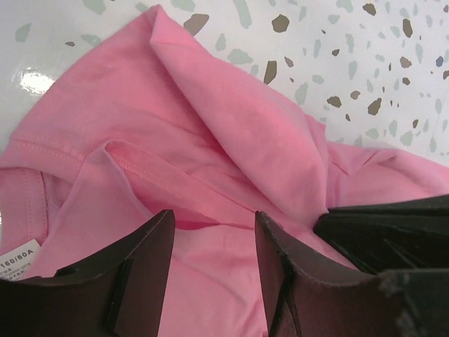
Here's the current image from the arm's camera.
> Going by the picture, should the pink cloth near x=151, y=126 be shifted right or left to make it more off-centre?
left
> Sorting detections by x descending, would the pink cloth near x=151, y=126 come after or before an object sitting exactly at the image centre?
after
